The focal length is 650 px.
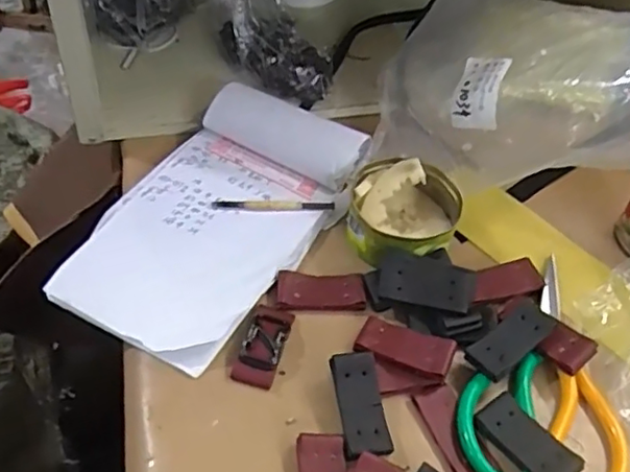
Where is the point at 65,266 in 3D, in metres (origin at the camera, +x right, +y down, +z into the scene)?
(-0.172, 0.021, 0.448)

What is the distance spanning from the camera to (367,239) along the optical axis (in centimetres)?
46.6

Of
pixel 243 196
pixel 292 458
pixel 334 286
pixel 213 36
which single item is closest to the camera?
pixel 292 458

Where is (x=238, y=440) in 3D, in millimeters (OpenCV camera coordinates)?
(-46, 121, 388)

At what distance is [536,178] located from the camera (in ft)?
1.79

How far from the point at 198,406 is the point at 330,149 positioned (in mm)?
224

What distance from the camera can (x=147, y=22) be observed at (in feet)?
1.93

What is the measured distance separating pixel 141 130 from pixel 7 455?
1.521 feet

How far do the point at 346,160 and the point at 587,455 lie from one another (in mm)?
265

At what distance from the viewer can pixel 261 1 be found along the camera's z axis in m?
0.58

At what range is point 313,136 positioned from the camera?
1.723ft

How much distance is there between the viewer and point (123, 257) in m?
0.46

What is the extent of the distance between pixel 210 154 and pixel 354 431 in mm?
253

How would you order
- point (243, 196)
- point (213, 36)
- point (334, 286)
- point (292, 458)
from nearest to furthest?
point (292, 458)
point (334, 286)
point (243, 196)
point (213, 36)

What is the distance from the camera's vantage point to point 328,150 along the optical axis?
1.696 feet

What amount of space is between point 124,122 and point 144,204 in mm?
104

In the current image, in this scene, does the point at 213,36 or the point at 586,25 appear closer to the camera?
the point at 586,25

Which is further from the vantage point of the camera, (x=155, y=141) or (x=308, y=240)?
(x=155, y=141)

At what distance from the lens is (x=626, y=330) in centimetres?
42.1

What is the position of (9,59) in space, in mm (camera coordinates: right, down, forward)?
(-674, -391, 1441)

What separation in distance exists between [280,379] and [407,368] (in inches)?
3.23

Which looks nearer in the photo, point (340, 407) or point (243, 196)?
point (340, 407)

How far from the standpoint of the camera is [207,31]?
63.6cm
